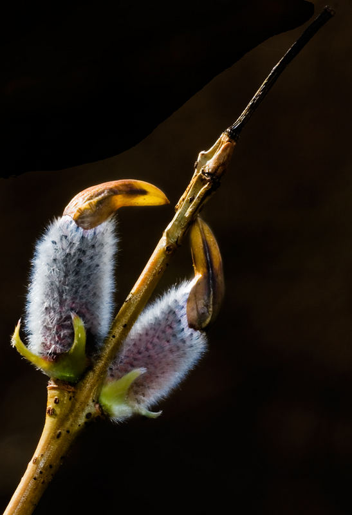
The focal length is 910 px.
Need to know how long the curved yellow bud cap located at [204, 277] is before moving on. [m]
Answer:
0.012m
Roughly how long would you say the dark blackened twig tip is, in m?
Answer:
0.019m
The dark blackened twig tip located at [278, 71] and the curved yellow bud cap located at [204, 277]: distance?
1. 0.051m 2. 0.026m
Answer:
2. 0.026m
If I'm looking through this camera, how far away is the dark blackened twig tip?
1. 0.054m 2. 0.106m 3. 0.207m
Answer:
2. 0.106m
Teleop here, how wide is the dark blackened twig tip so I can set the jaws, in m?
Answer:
0.001m
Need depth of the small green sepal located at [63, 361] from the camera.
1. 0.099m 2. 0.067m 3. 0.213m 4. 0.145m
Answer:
1. 0.099m
